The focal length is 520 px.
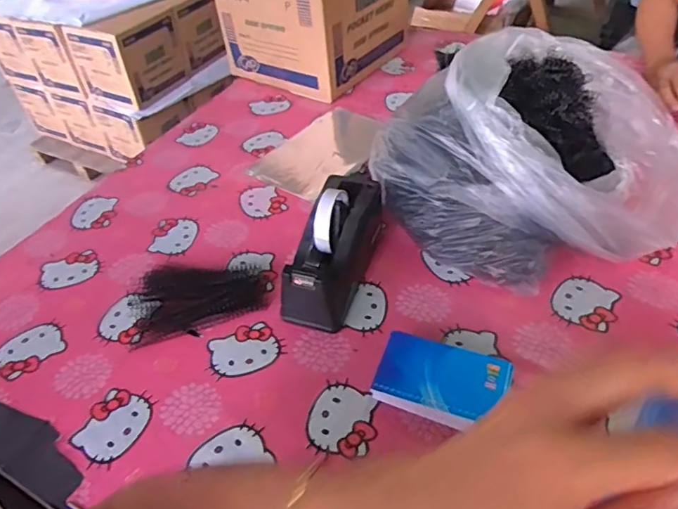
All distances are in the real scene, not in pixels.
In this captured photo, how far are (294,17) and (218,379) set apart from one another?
723 mm

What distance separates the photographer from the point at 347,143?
3.534 ft

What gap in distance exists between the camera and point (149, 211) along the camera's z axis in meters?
0.864

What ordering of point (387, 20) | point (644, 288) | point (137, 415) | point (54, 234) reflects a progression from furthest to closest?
point (387, 20), point (54, 234), point (644, 288), point (137, 415)

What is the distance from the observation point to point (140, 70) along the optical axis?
2.166 m

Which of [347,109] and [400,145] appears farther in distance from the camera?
[347,109]

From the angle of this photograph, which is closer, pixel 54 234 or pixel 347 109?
pixel 54 234

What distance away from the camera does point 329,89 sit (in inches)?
41.97

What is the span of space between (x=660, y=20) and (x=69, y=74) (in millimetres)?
2198

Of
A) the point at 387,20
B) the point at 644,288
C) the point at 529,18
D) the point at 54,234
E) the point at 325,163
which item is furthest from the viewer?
the point at 529,18

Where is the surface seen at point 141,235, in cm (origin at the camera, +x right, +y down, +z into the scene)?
(-30.9, -2.9, 81.7)

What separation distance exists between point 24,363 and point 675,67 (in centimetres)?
115.7

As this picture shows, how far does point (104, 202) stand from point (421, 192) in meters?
0.558

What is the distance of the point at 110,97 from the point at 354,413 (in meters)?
2.246

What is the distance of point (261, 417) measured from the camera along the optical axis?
0.575 meters

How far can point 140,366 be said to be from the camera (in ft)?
2.088

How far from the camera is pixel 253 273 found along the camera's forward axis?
729 millimetres

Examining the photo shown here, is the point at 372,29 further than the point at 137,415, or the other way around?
the point at 372,29

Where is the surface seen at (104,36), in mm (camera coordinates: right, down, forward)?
(-921, -854, 2040)

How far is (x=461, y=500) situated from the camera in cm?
21.2

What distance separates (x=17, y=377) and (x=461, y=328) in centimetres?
55.1

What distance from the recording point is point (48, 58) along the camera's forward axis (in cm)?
242.0

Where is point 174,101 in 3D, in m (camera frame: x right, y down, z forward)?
(-0.772, -0.718, 2.446)
